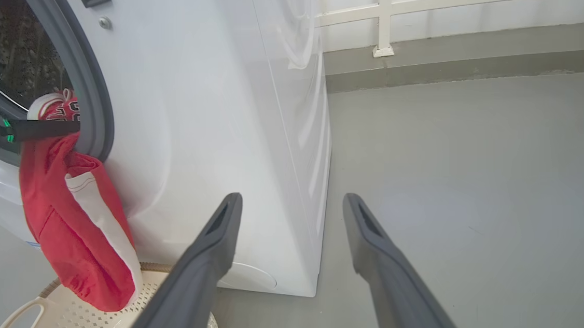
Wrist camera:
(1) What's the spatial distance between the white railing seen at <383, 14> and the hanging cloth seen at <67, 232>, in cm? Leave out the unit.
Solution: 94.0
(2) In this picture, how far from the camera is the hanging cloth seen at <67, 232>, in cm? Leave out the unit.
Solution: 27.7
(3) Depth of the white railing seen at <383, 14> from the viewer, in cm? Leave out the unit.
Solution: 80.1
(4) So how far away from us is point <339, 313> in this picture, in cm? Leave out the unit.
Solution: 39.1
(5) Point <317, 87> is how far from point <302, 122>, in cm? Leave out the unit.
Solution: 14.2
